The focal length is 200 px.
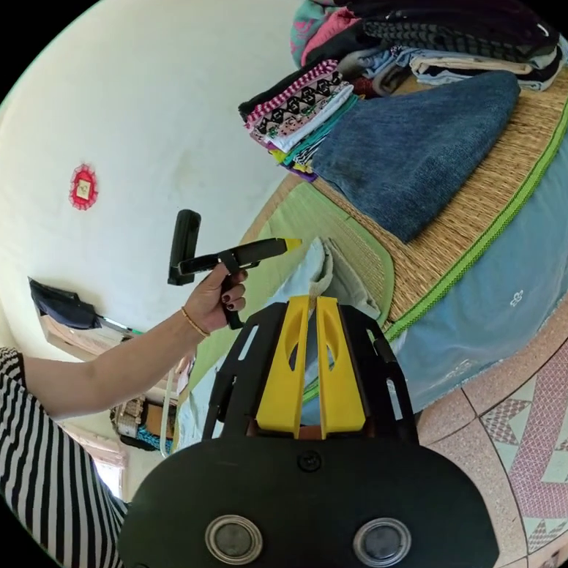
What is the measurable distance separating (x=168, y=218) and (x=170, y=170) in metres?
0.279

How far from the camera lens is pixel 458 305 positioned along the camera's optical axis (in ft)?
0.563

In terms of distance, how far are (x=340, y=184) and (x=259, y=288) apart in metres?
0.399

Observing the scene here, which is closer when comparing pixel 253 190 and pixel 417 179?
pixel 417 179

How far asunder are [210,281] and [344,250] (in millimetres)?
237

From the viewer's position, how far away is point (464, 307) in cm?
17.1

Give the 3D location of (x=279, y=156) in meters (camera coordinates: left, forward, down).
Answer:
(0.024, 0.637, -0.440)

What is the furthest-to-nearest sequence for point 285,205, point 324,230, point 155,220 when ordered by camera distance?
point 155,220 → point 285,205 → point 324,230

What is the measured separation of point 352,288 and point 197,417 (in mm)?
745

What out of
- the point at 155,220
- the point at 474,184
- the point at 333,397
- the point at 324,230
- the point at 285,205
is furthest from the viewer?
the point at 155,220

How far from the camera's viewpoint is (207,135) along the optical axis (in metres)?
0.851

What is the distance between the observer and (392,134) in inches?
12.15

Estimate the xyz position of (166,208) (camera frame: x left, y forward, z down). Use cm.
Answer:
(67.6, 103.8, -43.7)

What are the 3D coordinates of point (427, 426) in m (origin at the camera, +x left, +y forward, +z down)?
(-0.527, 0.516, 0.526)

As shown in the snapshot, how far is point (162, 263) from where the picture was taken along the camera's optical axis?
124.6 centimetres

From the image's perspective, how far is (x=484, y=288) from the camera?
0.156 meters

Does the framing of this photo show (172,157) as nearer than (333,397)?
No

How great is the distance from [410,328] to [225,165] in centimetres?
112.8

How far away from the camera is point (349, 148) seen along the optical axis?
0.425m

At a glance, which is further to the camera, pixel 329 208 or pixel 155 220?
pixel 155 220

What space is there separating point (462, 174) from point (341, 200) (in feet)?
0.995

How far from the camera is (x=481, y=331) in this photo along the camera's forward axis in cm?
17.6

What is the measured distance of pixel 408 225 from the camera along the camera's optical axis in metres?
0.219
